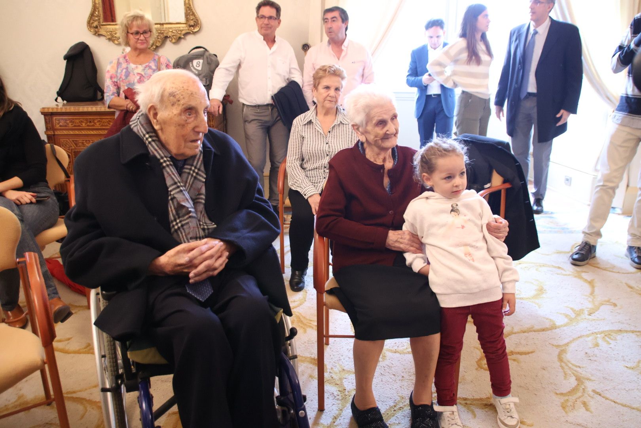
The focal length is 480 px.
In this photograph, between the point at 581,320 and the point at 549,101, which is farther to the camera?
the point at 549,101

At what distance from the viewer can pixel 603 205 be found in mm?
2908

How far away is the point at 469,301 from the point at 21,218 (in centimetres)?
207

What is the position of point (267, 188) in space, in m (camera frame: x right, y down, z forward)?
(-0.49, -0.23, 4.43)

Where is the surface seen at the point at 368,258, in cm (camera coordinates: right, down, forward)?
(17, 16, 171)

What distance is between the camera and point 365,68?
3646 mm

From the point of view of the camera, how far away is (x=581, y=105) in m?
4.25

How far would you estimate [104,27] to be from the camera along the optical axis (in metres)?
3.93

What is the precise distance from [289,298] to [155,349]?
1.29m

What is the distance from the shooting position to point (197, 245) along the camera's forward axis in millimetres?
1451

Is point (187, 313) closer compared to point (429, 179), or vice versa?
point (187, 313)

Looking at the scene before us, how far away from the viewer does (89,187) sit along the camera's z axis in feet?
4.77

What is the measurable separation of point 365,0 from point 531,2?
1.33m

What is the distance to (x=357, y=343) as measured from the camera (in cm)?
156

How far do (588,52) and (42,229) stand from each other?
13.4 feet

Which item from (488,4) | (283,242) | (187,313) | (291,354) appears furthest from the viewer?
(488,4)

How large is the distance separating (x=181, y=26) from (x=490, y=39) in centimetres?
285

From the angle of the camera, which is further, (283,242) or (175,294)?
(283,242)

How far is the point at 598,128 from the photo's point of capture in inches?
159

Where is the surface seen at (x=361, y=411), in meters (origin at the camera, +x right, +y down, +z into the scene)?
(0.14, 0.67, 1.61)

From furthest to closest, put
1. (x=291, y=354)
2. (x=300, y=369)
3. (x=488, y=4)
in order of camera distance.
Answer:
(x=488, y=4) → (x=300, y=369) → (x=291, y=354)

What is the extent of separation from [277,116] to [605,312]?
2539mm

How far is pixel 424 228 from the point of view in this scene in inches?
62.5
